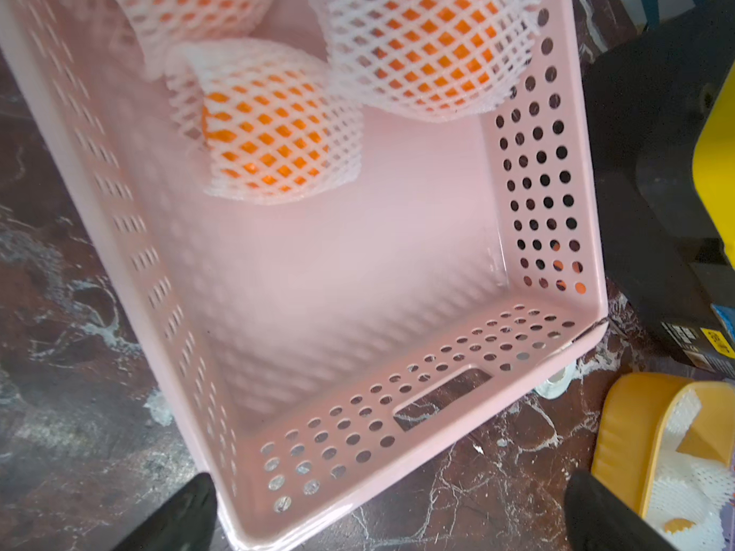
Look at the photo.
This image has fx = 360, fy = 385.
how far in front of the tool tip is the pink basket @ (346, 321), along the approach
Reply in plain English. Still 14.9 centimeters.
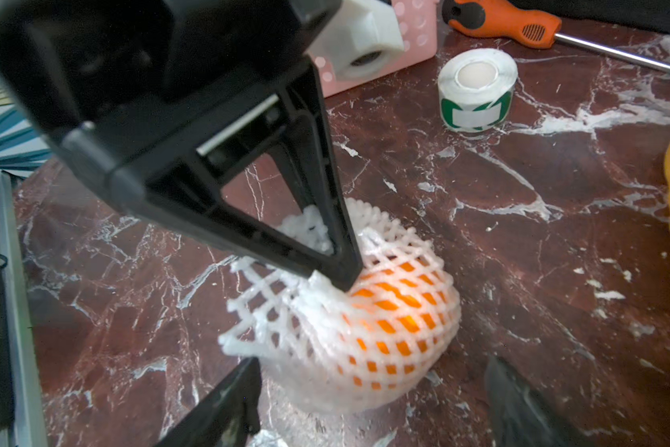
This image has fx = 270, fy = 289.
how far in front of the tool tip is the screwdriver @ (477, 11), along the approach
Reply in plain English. Still 21.6 centimeters.
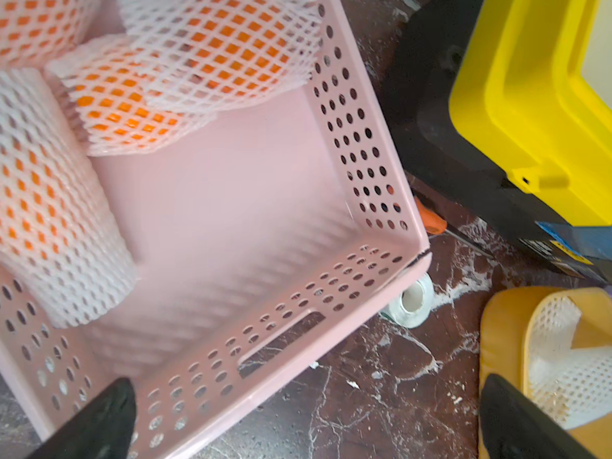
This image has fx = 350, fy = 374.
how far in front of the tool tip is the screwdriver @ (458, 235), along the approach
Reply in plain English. Still 26.4 centimeters.
